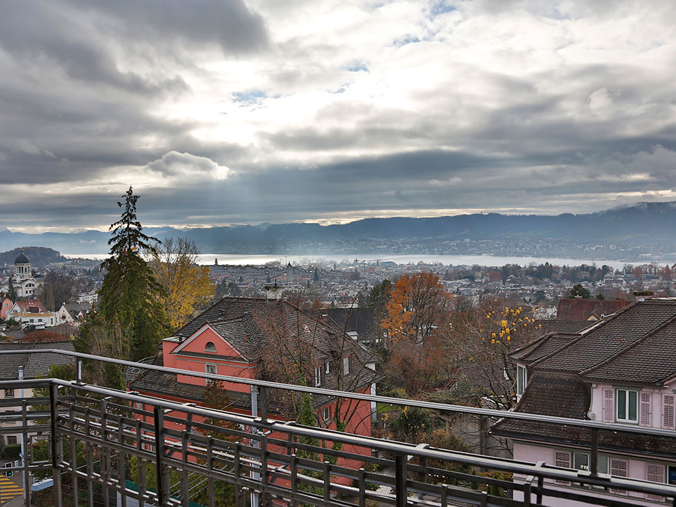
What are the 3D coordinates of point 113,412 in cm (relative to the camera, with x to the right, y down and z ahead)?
(-194, 137, 426)

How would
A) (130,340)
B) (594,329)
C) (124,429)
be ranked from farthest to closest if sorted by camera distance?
1. (130,340)
2. (594,329)
3. (124,429)

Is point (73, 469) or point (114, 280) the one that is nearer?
point (73, 469)

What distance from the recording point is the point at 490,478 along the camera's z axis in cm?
245

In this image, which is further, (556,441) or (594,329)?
(594,329)

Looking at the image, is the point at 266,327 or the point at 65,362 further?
the point at 65,362

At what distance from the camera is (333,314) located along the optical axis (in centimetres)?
5040

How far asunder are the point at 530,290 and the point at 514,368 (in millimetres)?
58249

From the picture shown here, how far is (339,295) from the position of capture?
55.5 metres

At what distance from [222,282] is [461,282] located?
121 feet

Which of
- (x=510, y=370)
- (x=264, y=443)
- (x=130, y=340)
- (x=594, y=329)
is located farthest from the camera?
(x=130, y=340)

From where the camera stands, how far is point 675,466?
381 inches

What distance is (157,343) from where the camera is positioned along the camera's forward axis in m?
25.6

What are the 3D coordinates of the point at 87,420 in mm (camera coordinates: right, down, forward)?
(-2190, 1460, 4307)

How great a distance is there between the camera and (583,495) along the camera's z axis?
2.19m

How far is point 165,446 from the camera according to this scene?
3722 millimetres

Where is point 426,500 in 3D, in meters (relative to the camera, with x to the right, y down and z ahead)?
(0.48, 1.35, 2.72)

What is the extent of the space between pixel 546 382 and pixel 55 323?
7936 cm

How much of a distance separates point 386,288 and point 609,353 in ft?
111

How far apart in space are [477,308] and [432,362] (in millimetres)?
9231

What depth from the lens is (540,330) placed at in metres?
26.2

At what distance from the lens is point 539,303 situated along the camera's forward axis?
190 feet

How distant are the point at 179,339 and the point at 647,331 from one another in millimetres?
15477
